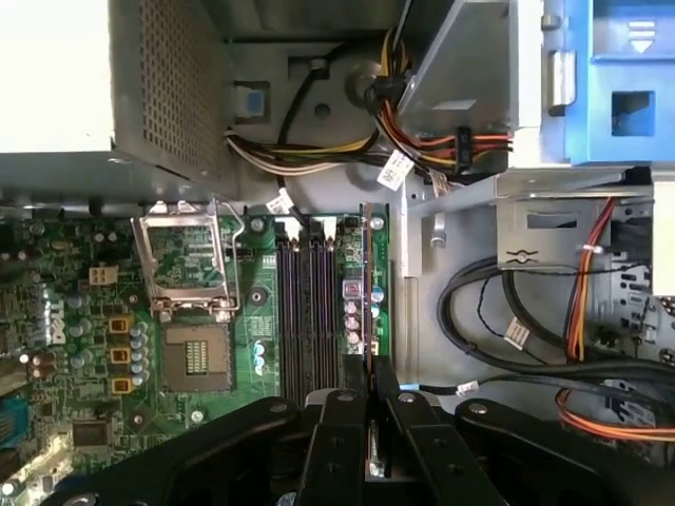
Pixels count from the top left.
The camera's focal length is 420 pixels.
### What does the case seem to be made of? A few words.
Mostly grey sheet metal

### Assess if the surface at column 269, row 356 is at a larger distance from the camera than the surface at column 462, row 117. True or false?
true

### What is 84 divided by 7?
84 divided by 7 is 12.

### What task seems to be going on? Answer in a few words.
Assembling or disassembling a desktop computer

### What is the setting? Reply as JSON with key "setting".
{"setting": "inside an open desktop computer case"}

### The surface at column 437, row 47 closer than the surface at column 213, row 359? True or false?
true

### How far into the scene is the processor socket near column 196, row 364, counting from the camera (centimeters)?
25.3

